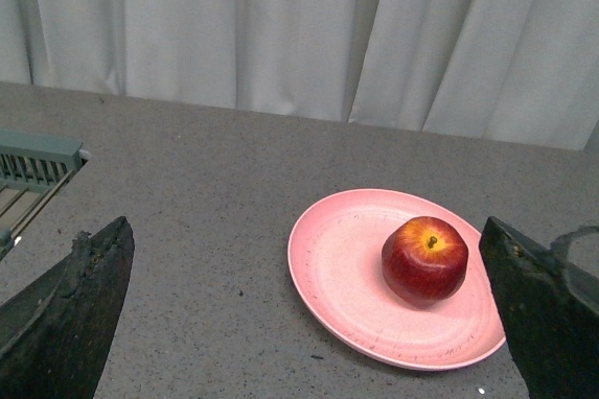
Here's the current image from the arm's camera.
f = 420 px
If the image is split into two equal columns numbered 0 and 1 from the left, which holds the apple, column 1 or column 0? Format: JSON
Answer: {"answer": "column 1"}
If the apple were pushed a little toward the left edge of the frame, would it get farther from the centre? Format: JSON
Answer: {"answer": "no"}
